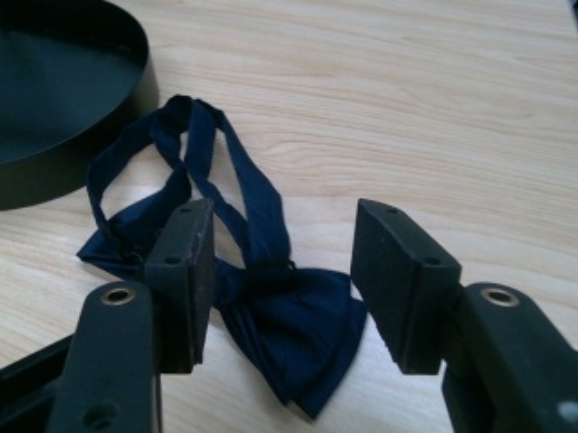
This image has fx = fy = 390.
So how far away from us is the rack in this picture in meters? not in this picture
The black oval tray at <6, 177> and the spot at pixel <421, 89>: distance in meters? about 0.236 meters
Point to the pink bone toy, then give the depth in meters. pink bone toy not visible
